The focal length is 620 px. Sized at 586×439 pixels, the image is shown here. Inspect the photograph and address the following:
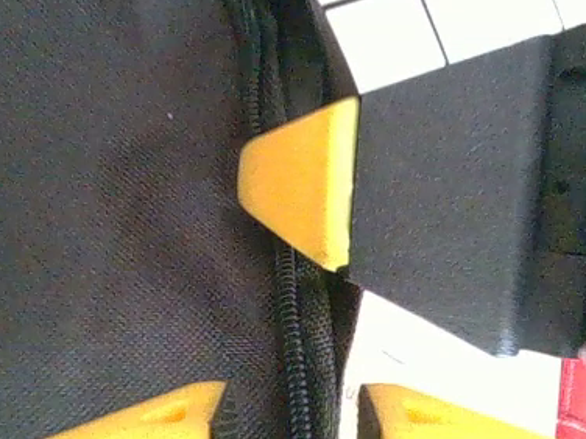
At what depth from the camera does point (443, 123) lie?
0.115 m

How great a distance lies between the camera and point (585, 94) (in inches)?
4.45

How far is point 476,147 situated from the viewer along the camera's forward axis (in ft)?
0.371

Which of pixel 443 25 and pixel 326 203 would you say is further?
pixel 443 25

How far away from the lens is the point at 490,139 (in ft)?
0.368

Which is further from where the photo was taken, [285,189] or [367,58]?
[367,58]

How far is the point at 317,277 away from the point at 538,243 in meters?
0.077

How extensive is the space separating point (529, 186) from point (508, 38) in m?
0.251

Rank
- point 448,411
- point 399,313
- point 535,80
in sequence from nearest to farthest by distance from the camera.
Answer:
point 448,411
point 535,80
point 399,313

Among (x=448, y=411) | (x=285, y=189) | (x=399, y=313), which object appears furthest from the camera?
(x=399, y=313)

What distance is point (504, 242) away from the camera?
0.371ft

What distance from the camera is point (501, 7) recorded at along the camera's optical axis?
33.1 centimetres

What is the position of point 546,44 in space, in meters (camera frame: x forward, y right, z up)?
(0.109, 0.045, 0.031)

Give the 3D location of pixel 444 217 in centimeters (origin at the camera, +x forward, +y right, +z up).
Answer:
(11.7, 2.9, 0.1)

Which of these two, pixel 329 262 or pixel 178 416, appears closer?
pixel 178 416

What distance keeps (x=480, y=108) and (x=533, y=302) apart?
0.126 ft

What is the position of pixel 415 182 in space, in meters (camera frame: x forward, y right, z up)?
(0.118, 0.023, 0.007)

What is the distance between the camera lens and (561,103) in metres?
0.114

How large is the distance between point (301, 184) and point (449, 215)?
0.106ft

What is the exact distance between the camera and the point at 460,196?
0.115m

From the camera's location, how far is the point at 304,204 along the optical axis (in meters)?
0.131

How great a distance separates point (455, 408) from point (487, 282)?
0.039 m

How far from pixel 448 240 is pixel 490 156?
0.018m
